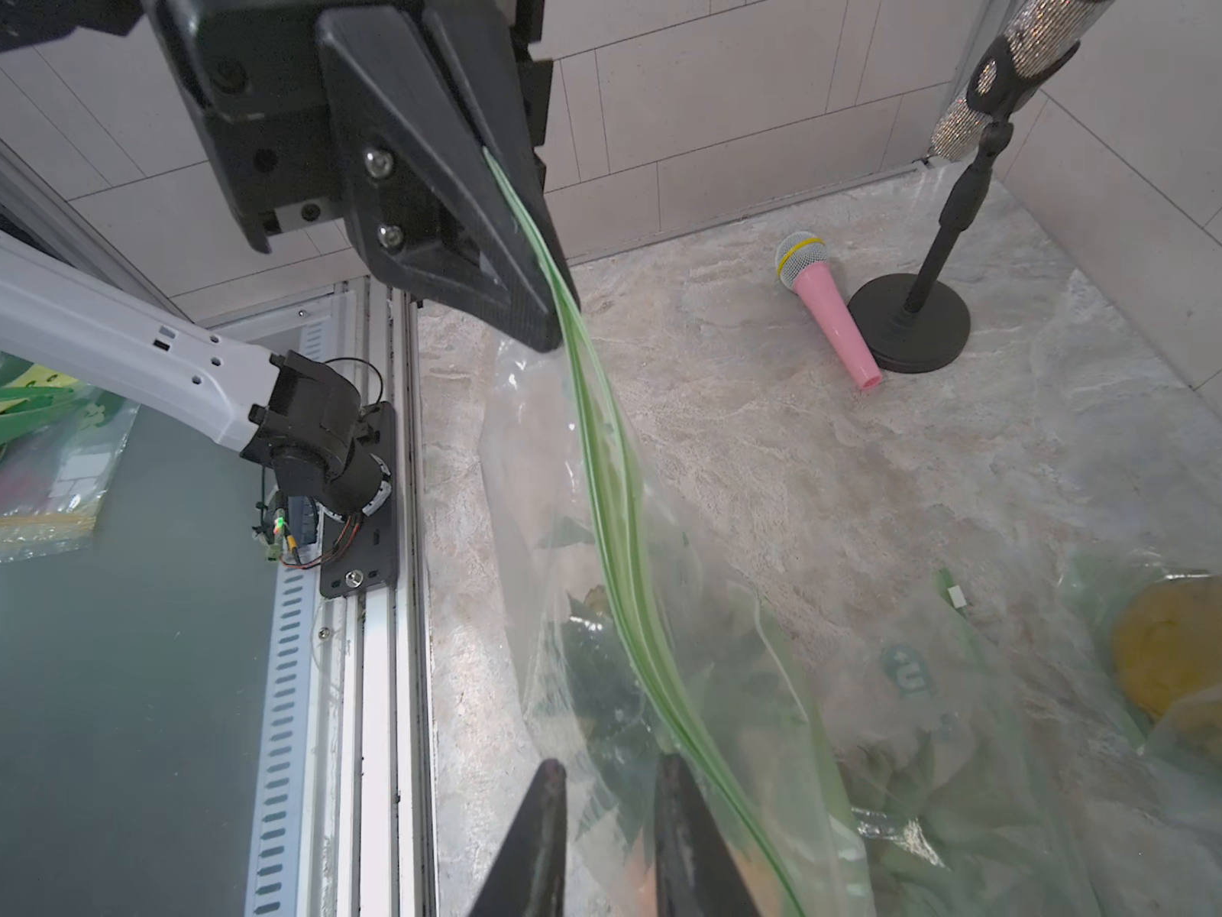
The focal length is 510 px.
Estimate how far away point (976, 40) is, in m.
0.59
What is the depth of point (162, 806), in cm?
42.5
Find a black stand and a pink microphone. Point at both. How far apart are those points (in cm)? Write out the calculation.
Black stand: pixel (913, 319), depth ≈ 51.5 cm
Pink microphone: pixel (806, 278), depth ≈ 53.1 cm
Offset across the image ≈ 11.1 cm
Depth offset = 53.1 − 51.5 = 1.6 cm
Straight-line distance = √(offset across the image² + depth offset²) = √(11.1² + 1.6²) = 11.2 cm
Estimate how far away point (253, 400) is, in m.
0.39
